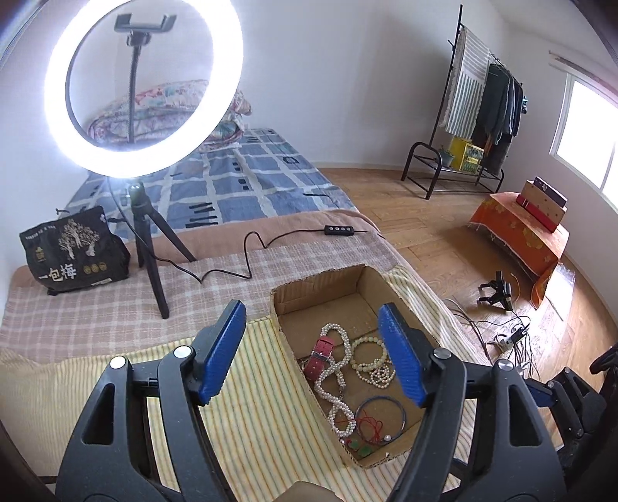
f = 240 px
What's the depth to pixel (296, 346)?
0.307 metres

Now find how far pixel (356, 167) is from pixel (296, 346).
1.808 metres

Pixel (356, 167) or pixel (288, 336), farther from camera?
Pixel (356, 167)

